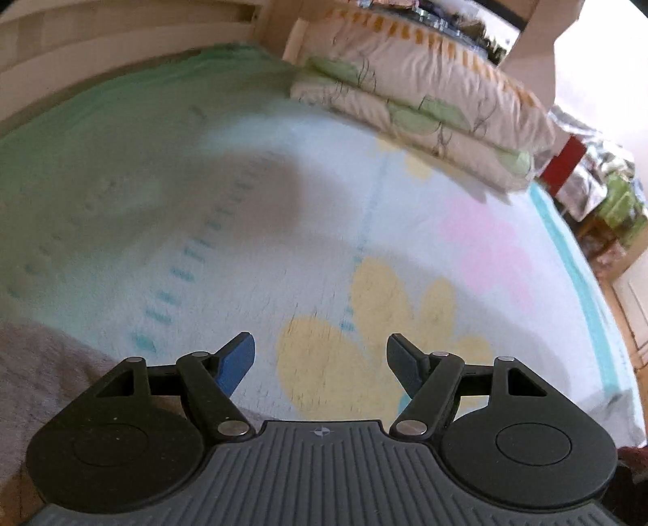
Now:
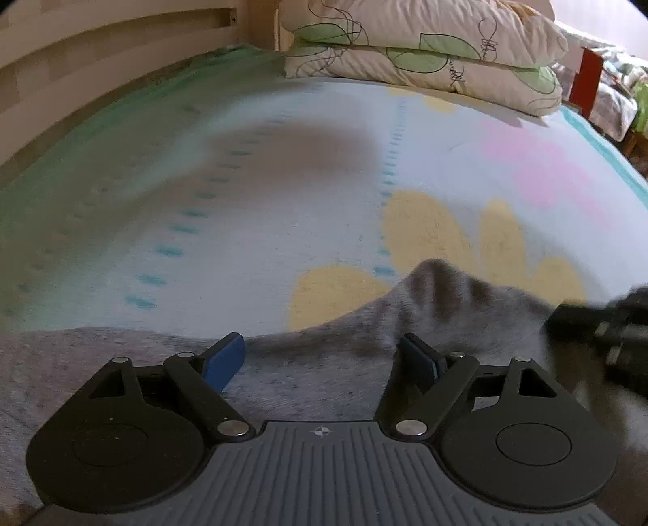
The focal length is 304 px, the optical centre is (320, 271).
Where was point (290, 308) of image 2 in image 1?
[279, 345]
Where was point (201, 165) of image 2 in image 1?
[207, 186]
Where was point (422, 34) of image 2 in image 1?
[425, 98]
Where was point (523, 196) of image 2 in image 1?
[465, 277]
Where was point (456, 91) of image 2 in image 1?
[436, 154]
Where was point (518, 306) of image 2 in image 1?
hidden
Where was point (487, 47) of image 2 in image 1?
[479, 125]
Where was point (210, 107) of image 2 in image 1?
[217, 115]
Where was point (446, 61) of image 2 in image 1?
[438, 127]
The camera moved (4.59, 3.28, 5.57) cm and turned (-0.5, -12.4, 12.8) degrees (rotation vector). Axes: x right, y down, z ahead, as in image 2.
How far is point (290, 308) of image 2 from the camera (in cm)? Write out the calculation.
Same point in image 1: (279, 345)
Lens distortion: small
Without the rotation = (279, 345) rotated by (0.5, 12.4, -12.8) degrees = (362, 342)
Disparity in x = 362 - 290 = 72 px
Pixels from centre = 362 - 320 = 42 px
Depth = (focal length * move right - pixels from centre * move ahead) / disparity = (304 * 4.59 - 42 * 5.57) / 72 = (1395.36 - 233.94) / 72 = 1161.42 / 72 = 16.1 cm
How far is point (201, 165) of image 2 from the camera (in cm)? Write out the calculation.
Same point in image 1: (207, 186)
Lens distortion: too large to triangulate
Estimated depth ≈ 27.5 cm
